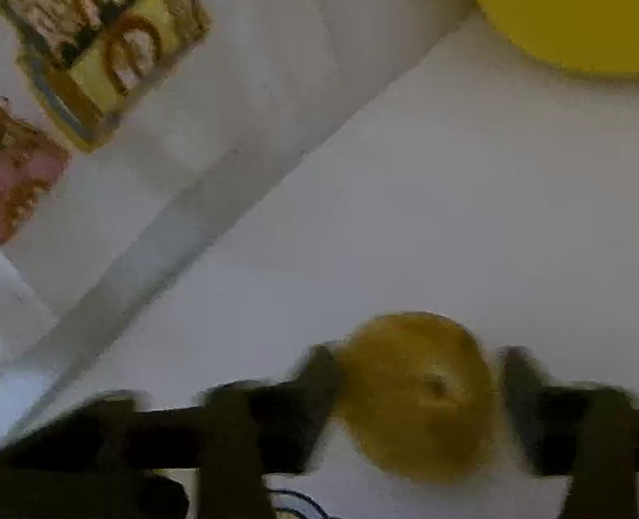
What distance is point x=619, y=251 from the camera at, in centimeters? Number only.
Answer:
20.4
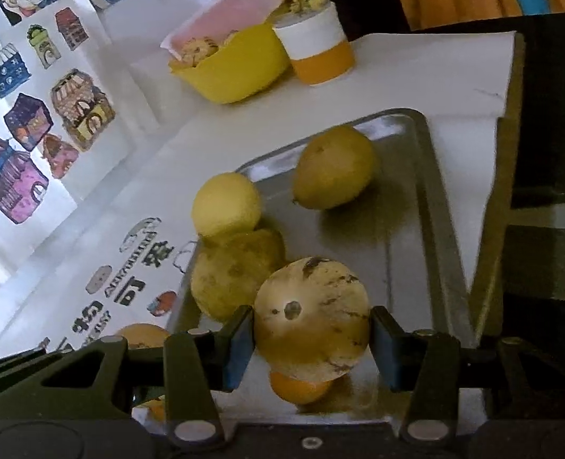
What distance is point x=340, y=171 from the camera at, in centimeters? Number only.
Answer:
26.2
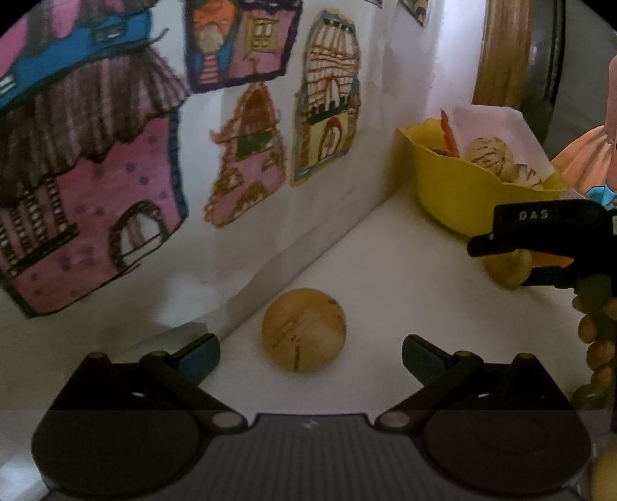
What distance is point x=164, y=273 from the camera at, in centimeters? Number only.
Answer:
9.7
